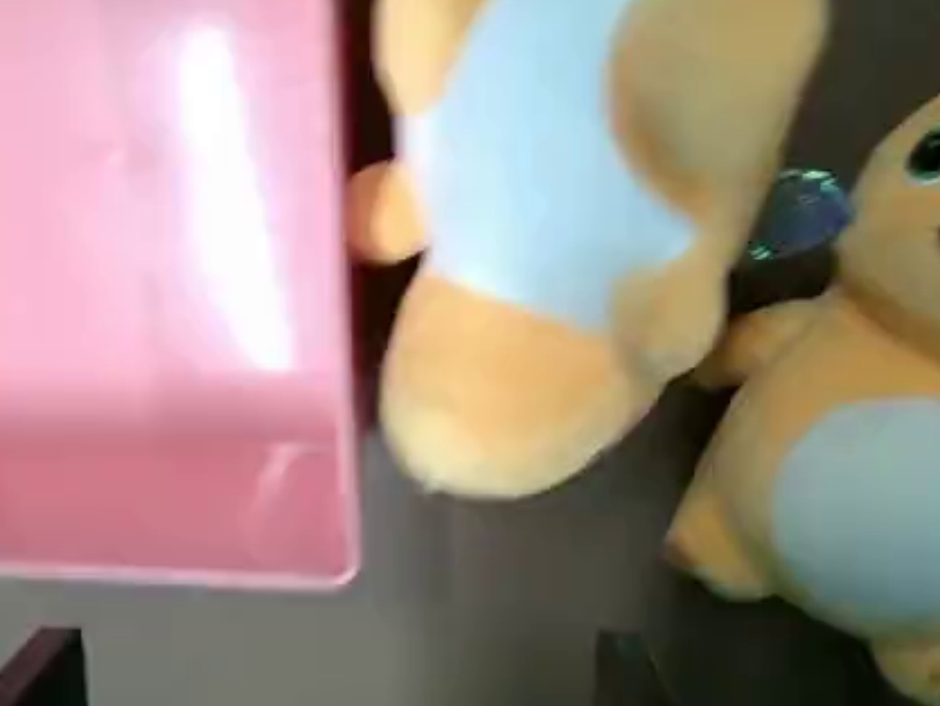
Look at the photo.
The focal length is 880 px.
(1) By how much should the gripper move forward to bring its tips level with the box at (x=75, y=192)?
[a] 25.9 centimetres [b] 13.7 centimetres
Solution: a
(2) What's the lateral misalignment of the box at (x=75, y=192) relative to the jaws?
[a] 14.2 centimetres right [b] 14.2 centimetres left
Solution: b
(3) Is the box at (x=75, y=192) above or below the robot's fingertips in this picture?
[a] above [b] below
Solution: a
